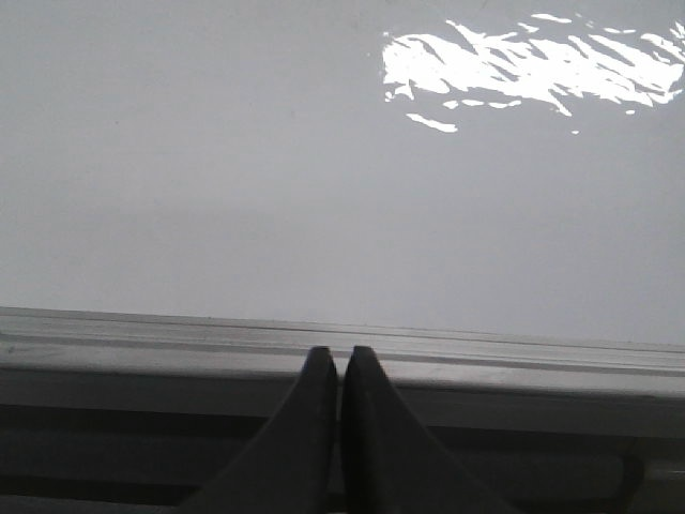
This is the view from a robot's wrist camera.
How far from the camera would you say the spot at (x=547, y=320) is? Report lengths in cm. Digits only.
18.5

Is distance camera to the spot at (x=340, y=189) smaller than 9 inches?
yep

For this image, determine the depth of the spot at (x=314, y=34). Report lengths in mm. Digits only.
199

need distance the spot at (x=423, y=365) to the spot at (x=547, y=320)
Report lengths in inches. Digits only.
1.8

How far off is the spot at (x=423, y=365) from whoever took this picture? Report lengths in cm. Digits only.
18.0

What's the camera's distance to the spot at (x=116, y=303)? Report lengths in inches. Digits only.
7.3

